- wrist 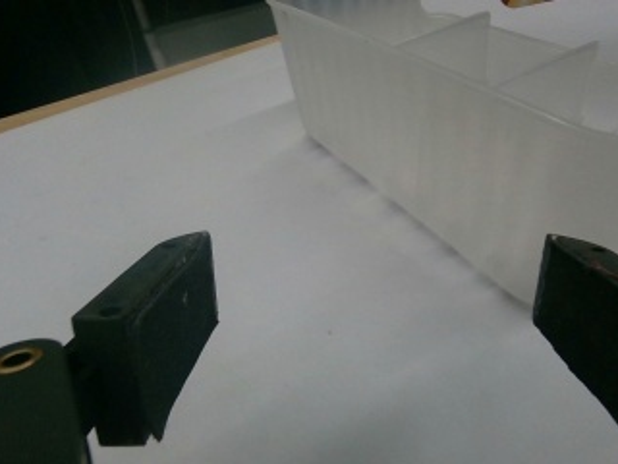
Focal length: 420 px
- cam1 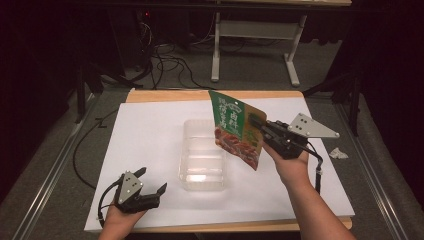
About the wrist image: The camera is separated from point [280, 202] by 26.3 cm.
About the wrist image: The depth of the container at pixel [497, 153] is 15.5 cm.
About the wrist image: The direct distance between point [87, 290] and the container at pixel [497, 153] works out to 21.1 cm.
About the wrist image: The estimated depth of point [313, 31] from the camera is 23.0 cm.
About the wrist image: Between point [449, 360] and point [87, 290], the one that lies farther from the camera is point [87, 290].
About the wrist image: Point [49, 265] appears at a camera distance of 24.7 cm.
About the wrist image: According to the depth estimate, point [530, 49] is 25.5 cm from the camera.
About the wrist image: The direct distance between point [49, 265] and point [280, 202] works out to 13.6 cm.
